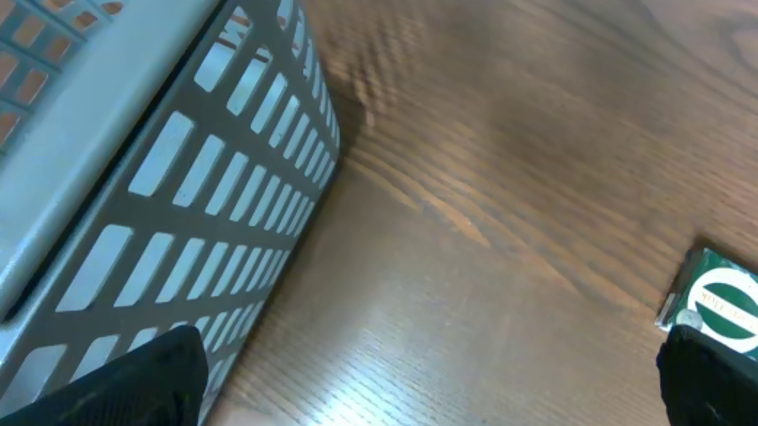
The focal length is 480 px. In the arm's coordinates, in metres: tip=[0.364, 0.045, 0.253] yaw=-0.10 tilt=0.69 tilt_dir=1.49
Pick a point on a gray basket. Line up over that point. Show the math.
Gray basket: pixel (131, 142)
Where the gripper would land: (432, 315)
Gap right in the picture ≈ -0.073 m
Gap up in the picture ≈ 0.047 m
Picture right, in the arm's axes = (cos(yaw), sin(yaw)) = (cos(-0.10), sin(-0.10)) = (0.995, -0.100)
Picture up, in the arm's axes = (-sin(yaw), cos(yaw)) = (0.100, 0.995)
Move = gap right · picture right + gap up · picture up = -0.073 · (0.995, -0.100) + 0.047 · (0.100, 0.995) = (-0.068, 0.054) m
New position = tip + move = (0.364, 0.045) + (-0.068, 0.054) = (0.296, 0.099) m
Distance to move = √((-0.068)² + 0.054²) = 0.087 m
Lined up to begin with (within 0.02 m)? 0.087 ≥ 0.02, so no
